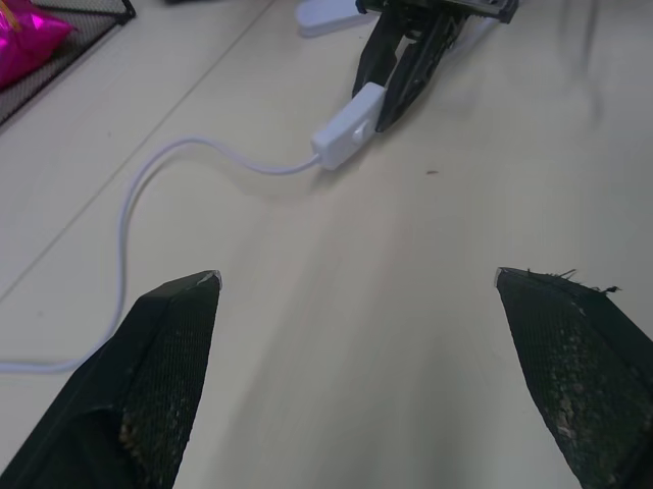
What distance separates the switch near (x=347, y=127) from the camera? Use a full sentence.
Relative to the camera, the switch near (x=347, y=127) sits at a depth of 25.2 centimeters.

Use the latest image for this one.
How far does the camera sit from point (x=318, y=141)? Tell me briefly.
From the lens, point (x=318, y=141) is about 25.1 centimeters away.

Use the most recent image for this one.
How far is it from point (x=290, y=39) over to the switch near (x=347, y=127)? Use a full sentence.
A string stretched from point (x=290, y=39) to the switch near (x=347, y=127) would measure 20.2 centimeters.

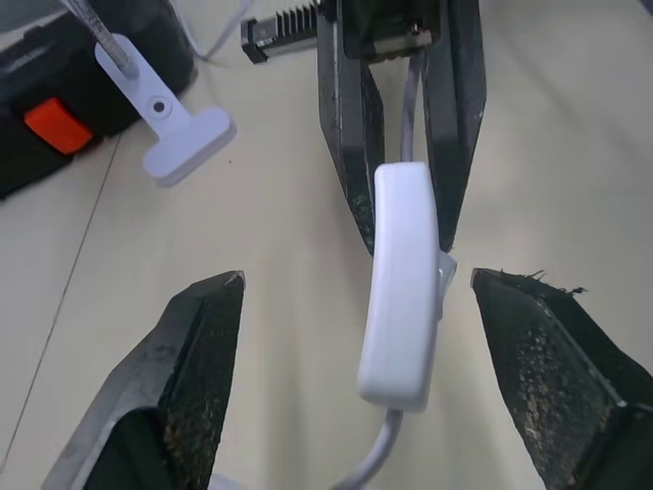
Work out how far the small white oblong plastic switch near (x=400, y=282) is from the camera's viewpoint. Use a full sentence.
The camera is separated from the small white oblong plastic switch near (x=400, y=282) by 8.4 centimeters.

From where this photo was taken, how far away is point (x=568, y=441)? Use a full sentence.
From where the picture was taken, point (x=568, y=441) is about 6.3 centimeters away.

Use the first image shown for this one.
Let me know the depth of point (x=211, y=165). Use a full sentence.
The estimated depth of point (x=211, y=165) from the camera is 31.0 centimeters.

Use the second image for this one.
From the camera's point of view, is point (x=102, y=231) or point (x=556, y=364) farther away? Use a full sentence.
Seen from the camera, of point (x=556, y=364) and point (x=102, y=231) the further one is point (x=102, y=231).

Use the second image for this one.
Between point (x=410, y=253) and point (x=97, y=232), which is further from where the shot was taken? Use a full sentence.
In terms of distance to the camera, between point (x=97, y=232) and point (x=410, y=253) the larger belongs to point (x=97, y=232).

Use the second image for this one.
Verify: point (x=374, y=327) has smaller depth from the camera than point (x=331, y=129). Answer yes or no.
yes

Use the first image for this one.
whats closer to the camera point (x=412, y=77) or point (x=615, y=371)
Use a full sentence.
Comparing point (x=412, y=77) with point (x=615, y=371), the nearer to the camera is point (x=615, y=371).

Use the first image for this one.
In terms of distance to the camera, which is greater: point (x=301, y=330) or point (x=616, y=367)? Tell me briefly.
For point (x=301, y=330) versus point (x=616, y=367), the deeper object is point (x=301, y=330).

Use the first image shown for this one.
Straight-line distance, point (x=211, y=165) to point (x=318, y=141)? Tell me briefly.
The distance from point (x=211, y=165) to point (x=318, y=141) is 10.2 centimeters.

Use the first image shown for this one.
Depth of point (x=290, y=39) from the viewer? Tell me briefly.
The distance from the camera to point (x=290, y=39) is 39.8 centimeters.

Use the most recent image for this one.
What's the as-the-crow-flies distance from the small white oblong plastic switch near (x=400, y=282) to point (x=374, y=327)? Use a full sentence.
The estimated distance from point (x=374, y=327) to the small white oblong plastic switch near (x=400, y=282) is 1.1 centimeters.

